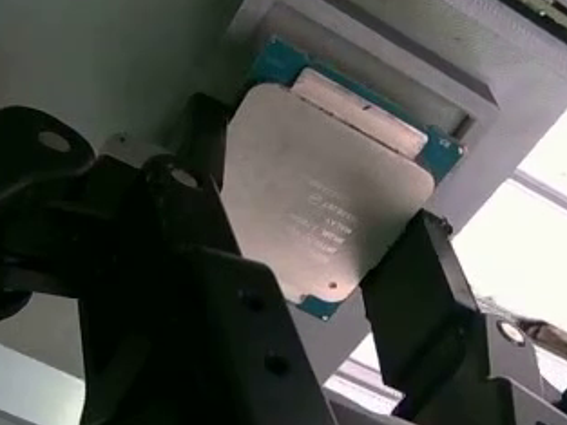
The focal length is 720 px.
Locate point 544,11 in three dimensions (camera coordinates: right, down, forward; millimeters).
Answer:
(45, -35, 125)

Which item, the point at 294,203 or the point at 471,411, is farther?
the point at 294,203

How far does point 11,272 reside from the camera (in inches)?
3.99

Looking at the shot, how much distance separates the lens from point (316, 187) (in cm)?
14.7

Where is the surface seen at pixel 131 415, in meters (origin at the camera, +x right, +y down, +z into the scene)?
(-0.017, 0.022, 0.077)

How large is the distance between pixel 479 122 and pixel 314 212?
4.0cm

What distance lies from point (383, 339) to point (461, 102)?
52 mm

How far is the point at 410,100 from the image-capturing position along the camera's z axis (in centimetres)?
15.1

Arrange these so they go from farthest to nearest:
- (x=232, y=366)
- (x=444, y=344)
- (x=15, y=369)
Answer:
(x=15, y=369) → (x=444, y=344) → (x=232, y=366)

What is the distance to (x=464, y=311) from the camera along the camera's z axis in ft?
0.43

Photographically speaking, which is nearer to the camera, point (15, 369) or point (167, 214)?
point (167, 214)

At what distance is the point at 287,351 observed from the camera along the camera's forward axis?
84mm

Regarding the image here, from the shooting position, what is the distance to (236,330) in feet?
0.27

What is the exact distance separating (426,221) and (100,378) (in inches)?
3.05

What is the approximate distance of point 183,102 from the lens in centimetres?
16.4

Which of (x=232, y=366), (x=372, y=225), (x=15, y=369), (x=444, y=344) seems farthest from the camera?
(x=15, y=369)

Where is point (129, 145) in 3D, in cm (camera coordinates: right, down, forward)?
(-2.8, -1.2, 12.8)

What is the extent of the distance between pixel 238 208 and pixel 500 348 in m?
0.06

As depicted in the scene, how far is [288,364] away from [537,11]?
0.272 feet

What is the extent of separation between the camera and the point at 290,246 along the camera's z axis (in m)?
0.15

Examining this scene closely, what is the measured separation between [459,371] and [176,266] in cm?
5.3

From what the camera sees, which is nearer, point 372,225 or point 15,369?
point 372,225

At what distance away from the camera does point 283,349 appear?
84mm
